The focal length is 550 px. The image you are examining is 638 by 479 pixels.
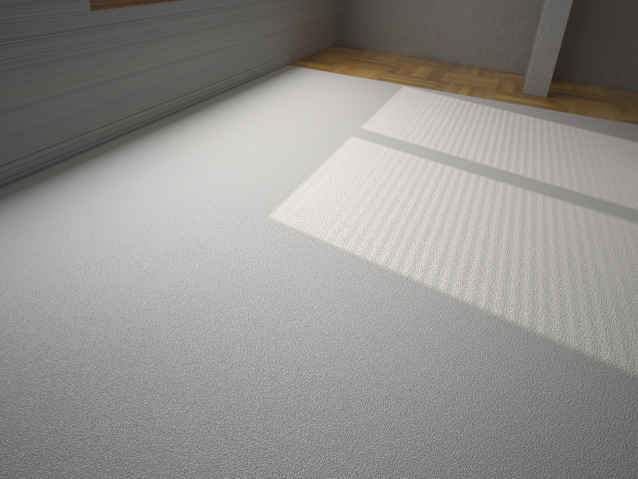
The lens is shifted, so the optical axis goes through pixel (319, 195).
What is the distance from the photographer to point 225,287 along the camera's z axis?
1.83 m

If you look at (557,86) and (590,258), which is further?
(557,86)

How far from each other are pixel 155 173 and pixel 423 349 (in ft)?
5.11

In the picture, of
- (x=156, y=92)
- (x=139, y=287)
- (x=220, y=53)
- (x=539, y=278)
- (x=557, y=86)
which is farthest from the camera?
(x=557, y=86)

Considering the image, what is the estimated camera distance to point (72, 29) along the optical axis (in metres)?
2.50

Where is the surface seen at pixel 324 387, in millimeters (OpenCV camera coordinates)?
(16, 509, 1464)

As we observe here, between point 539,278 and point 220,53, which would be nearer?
point 539,278

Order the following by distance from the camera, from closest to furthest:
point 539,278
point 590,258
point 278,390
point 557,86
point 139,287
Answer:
1. point 278,390
2. point 139,287
3. point 539,278
4. point 590,258
5. point 557,86

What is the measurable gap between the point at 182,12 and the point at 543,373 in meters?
2.74

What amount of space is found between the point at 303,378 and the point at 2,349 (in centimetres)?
81

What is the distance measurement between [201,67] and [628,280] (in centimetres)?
273

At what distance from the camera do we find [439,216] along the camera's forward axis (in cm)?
246

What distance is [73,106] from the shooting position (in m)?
2.61

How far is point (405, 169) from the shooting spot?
9.62ft

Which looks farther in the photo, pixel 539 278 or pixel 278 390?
pixel 539 278

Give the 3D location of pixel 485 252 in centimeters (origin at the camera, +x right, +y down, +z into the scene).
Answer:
(66, 23, 220)

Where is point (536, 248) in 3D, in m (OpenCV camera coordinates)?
(0.90, 0.22, 2.27)

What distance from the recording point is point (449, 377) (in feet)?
5.05

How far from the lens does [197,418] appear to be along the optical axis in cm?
133

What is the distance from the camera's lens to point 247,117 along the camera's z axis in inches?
138

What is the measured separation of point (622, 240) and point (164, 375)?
78.8 inches

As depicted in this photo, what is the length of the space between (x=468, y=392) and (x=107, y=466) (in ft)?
3.00

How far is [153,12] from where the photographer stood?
3.02 meters
